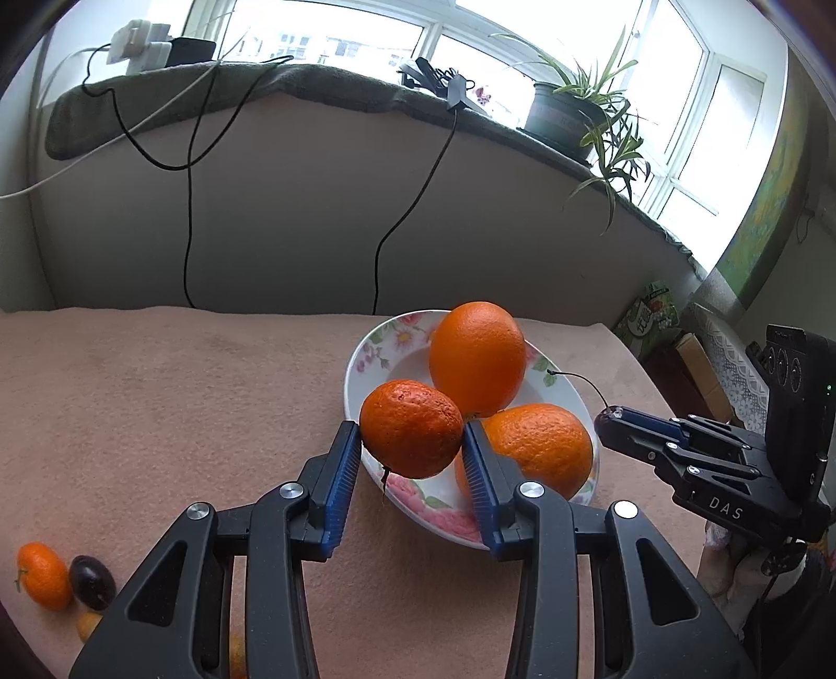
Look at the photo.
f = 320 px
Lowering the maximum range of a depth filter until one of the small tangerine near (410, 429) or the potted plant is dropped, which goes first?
the potted plant
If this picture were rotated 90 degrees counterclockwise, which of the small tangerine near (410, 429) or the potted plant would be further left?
the potted plant
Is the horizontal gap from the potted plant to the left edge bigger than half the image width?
yes
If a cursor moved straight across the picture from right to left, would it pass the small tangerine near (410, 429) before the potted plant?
no
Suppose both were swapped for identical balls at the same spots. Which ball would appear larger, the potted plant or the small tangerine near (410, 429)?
the small tangerine
